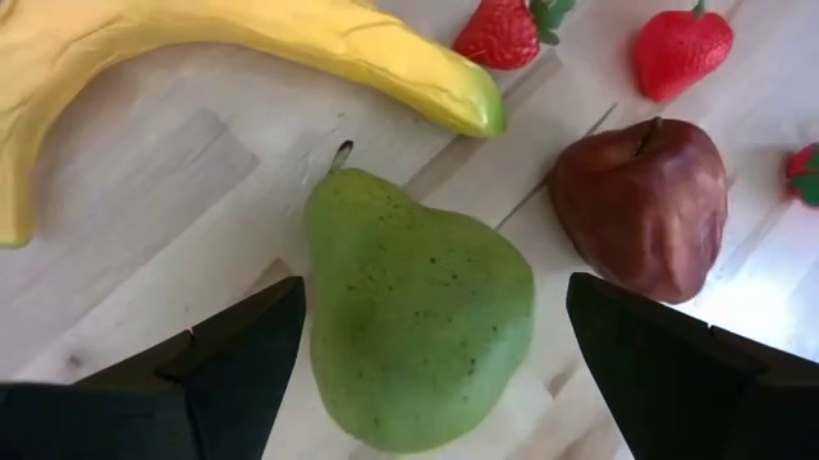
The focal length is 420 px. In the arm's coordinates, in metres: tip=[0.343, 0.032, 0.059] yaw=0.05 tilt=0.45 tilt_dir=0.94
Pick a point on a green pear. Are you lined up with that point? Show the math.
Green pear: at (416, 318)
Where the gripper would land: (447, 298)
Gap right in the picture ≈ -0.009 m
Gap up in the picture ≈ -0.005 m
Picture right, in the arm's axes = (cos(yaw), sin(yaw)) = (cos(0.05), sin(0.05)) = (0.999, 0.050)
Picture up, in the arm's axes = (-sin(yaw), cos(yaw)) = (-0.050, 0.999)
Move = gap right × picture right + gap up × picture up = -0.009 × (0.999, 0.050) + (-0.005) × (-0.050, 0.999) = (-0.009, -0.005) m
Target = tip + move = (0.343, 0.032) + (-0.009, -0.005) = (0.334, 0.027) m
Distance to move = √((-0.009)² + (-0.005)²) = 0.010 m
Lined up (within 0.02 m)? 0.010 < 0.02, so yes
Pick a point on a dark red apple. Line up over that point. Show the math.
Dark red apple: at (641, 203)
Where the gripper would land: (447, 298)
Gap right in the picture ≈ 0.081 m
Gap up in the picture ≈ 0.027 m
Picture right, in the arm's axes = (cos(yaw), sin(yaw)) = (cos(0.05), sin(0.05)) = (0.999, 0.050)
Picture up, in the arm's axes = (-sin(yaw), cos(yaw)) = (-0.050, 0.999)
Move = gap right × picture right + gap up × picture up = 0.081 × (0.999, 0.050) + 0.027 × (-0.050, 0.999) = (0.080, 0.031) m
Target = tip + move = (0.343, 0.032) + (0.080, 0.031) = (0.423, 0.063) m
Distance to move = √(0.080² + 0.031²) = 0.086 m
Lined up to begin with (within 0.02 m)? 0.086 ≥ 0.02, so no
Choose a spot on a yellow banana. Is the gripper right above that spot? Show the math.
Yellow banana: at (262, 24)
Where the gripper would land: (447, 298)
Gap right in the picture ≈ -0.047 m
Gap up in the picture ≈ 0.080 m
Picture right, in the arm's axes = (cos(yaw), sin(yaw)) = (cos(0.05), sin(0.05)) = (0.999, 0.050)
Picture up, in the arm's axes = (-sin(yaw), cos(yaw)) = (-0.050, 0.999)
Move = gap right × picture right + gap up × picture up = -0.047 × (0.999, 0.050) + 0.080 × (-0.050, 0.999) = (-0.051, 0.078) m
Target = tip + move = (0.343, 0.032) + (-0.051, 0.078) = (0.292, 0.110) m
Distance to move = √((-0.051)² + 0.078²) = 0.093 m
Lined up (within 0.02 m)? 0.093 ≥ 0.02, so no
